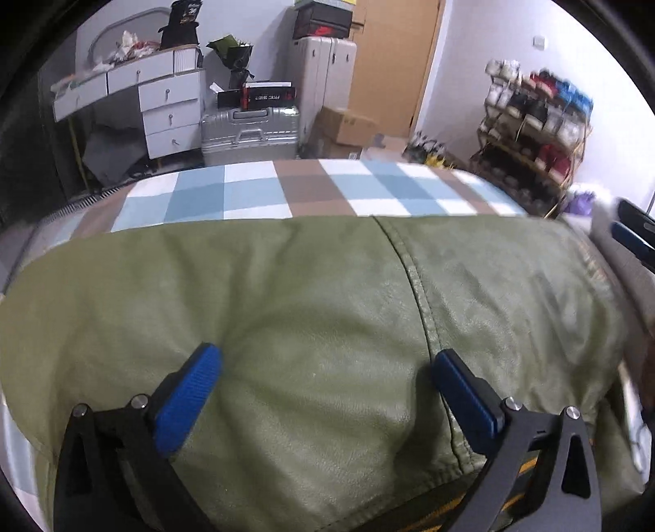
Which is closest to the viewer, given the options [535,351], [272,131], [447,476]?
[447,476]

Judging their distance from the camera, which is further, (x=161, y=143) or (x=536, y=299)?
(x=161, y=143)

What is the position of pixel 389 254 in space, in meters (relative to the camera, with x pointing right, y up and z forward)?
(0.037, 0.015, 0.151)

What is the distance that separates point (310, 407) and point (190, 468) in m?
0.06

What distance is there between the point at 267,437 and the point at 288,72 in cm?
162.5

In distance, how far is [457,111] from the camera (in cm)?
141.3

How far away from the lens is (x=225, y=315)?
0.397ft

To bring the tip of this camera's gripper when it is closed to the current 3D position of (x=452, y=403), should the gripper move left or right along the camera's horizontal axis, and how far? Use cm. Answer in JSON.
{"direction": "right", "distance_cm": 4.9}

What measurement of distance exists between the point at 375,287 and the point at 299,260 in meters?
0.04

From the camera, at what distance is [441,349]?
0.11m

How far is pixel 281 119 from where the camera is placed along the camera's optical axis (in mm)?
961

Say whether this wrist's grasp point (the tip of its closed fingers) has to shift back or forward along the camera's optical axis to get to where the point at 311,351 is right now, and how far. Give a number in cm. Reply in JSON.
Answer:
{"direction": "back", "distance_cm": 2.5}

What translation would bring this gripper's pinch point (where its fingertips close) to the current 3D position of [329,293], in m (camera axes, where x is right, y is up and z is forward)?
(0.001, 0.027, -0.007)

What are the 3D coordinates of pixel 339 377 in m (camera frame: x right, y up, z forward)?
(0.004, -0.041, 0.100)

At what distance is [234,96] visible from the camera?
0.88 m

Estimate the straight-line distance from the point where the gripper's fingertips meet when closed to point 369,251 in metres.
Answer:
0.06

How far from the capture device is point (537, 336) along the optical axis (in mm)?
128

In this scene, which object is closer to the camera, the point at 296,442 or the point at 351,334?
the point at 296,442

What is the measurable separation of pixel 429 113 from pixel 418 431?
2.32 m

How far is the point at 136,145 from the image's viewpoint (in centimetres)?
100.2

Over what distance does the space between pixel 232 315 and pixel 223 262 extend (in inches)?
1.46

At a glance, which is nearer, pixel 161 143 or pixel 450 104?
pixel 161 143

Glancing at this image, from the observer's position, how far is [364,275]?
13.6 cm

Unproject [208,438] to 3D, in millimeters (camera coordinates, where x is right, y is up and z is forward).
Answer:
(-49, -66, 81)

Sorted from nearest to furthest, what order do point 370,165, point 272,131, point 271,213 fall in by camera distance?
point 271,213 → point 370,165 → point 272,131

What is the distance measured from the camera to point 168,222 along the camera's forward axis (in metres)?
0.21

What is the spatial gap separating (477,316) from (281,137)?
1.16 m
